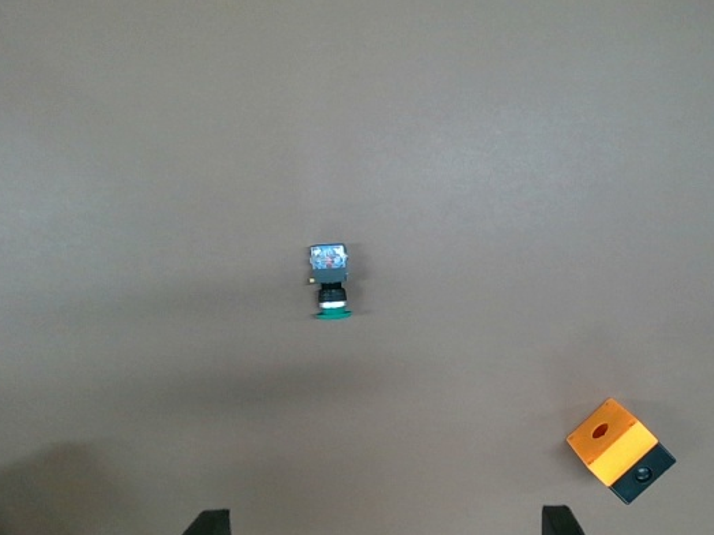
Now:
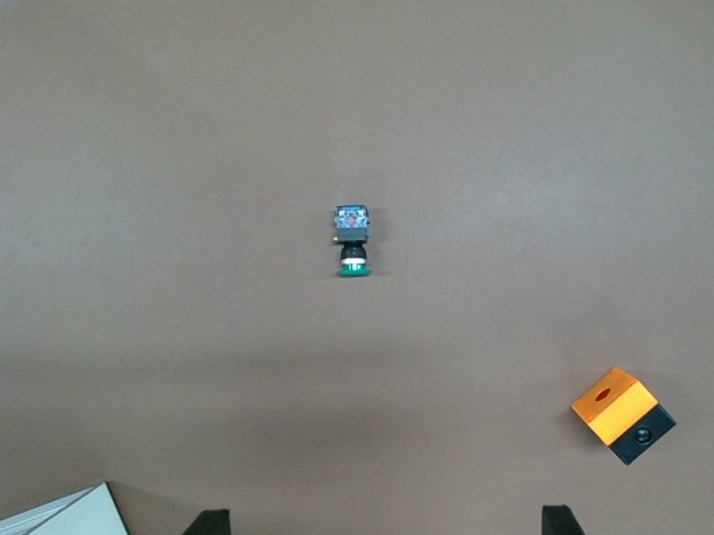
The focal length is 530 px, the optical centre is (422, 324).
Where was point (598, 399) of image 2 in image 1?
[595, 435]
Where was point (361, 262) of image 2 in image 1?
[341, 305]
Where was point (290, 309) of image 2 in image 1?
[264, 354]
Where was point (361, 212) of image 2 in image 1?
[338, 250]
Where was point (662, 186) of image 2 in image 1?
[658, 209]
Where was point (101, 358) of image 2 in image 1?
[56, 416]
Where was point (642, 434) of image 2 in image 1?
[642, 473]
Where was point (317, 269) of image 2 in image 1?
[291, 310]
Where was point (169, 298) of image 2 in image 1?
[129, 348]
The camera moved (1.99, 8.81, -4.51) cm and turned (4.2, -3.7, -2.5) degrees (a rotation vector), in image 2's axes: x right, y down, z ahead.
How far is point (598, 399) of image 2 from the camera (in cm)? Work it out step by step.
Match in image 1: (595, 435)
Lens distortion: small
With the camera's turn undone = (595, 435) rotated by (-4.2, 3.7, 2.5) degrees = (631, 488)
Disparity in y = 488 - 399 = 89 px
Pixels from centre = 488 - 324 = 164 px
Depth = (focal length * move down - pixels from centre * move ahead) / disparity = (530 * 8.81 - 164 * (-4.51)) / 89 = (4669.3 - (-739.64)) / 89 = 5408.94 / 89 = 60.8 cm
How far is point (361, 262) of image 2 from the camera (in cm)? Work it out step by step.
Match in image 1: (341, 305)
Lens distortion: small
With the camera's turn undone = (341, 305) rotated by (-4.2, 3.7, 2.5) degrees = (376, 341)
Disparity in y = 341 - 262 = 79 px
Pixels from centre = 341 - 324 = 17 px
Depth = (focal length * move down - pixels from centre * move ahead) / disparity = (530 * 8.81 - 17 * (-4.51)) / 79 = (4669.3 - (-76.67)) / 79 = 4745.97 / 79 = 60.1 cm
